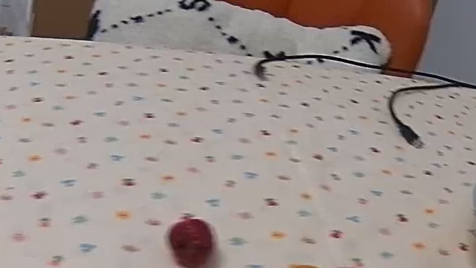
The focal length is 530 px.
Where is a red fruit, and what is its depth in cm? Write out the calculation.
Position in the image: (191, 238)
Edge pixels: (184, 218), (200, 267)
Size in pixels = √((200 − 184)² + (267 − 218)²) = 52 px
True size ≈ 2.6 cm
Depth = focal length × true size / size in pixels = 530 × 2.6 / 52 = 26.5 cm
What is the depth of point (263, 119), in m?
0.413
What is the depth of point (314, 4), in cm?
87.7
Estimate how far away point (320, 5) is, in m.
0.875
